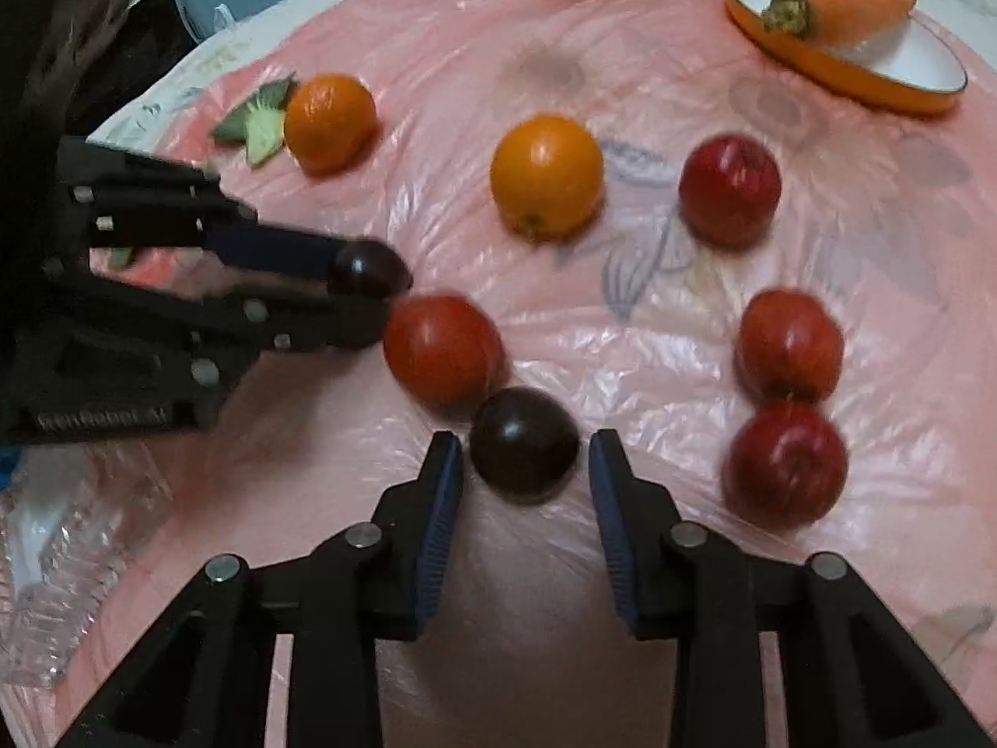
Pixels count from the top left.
If you numbered the smaller orange at (333, 116) and the bigger orange at (548, 165) from right to left, which would get number 1: the smaller orange at (333, 116) or the bigger orange at (548, 165)?
Answer: the bigger orange
Would the smaller orange at (333, 116) have to move leftward in the image to sit directly above or below the bigger orange at (548, 165)?
Answer: no
